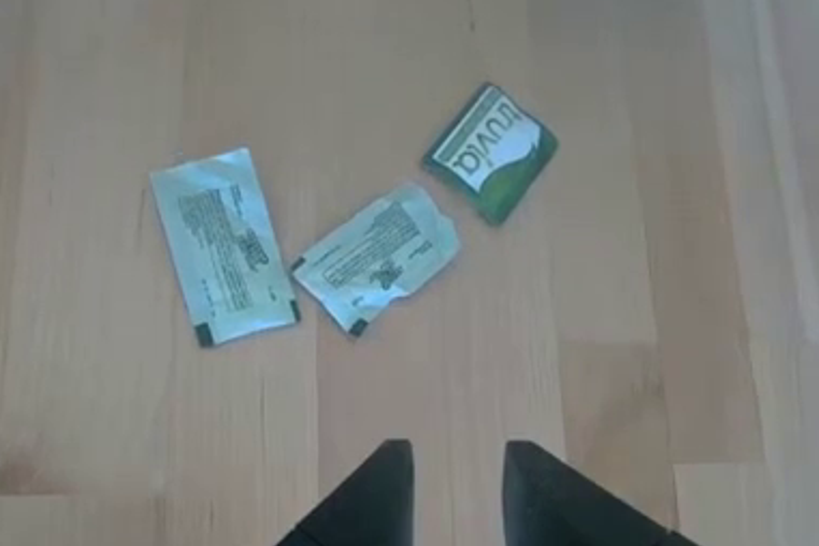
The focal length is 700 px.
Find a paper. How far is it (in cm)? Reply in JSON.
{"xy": [209, 198], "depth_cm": 23.3}
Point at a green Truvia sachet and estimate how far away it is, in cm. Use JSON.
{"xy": [491, 153], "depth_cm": 27.3}
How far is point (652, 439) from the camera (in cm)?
27.1
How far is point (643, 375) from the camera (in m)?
0.276
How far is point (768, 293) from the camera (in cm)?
30.6
